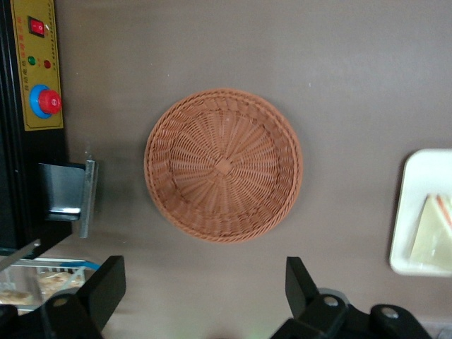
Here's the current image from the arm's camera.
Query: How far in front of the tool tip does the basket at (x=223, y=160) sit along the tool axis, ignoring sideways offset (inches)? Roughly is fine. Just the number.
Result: 15
